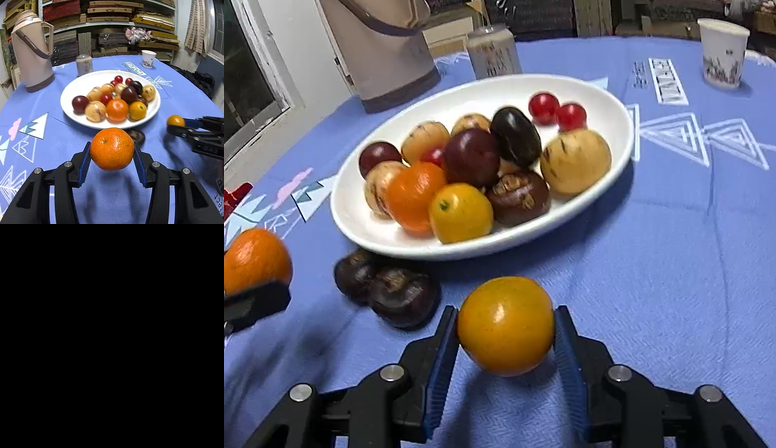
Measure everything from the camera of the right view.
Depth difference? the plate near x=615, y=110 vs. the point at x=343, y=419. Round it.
0.17 meters.
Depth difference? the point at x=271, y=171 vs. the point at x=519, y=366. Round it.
0.35 meters.
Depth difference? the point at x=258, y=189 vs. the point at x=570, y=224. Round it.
0.22 meters.
